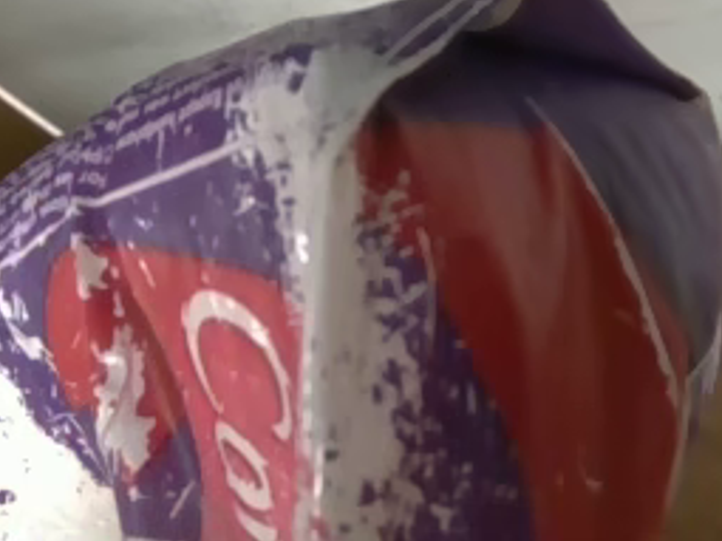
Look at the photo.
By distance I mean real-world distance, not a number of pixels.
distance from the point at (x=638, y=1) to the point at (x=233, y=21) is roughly 27.7 centimetres
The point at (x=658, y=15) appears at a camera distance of 41.3 centimetres.
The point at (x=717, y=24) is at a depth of 40.2 centimetres.
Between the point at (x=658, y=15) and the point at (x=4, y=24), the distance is 56.0 centimetres.
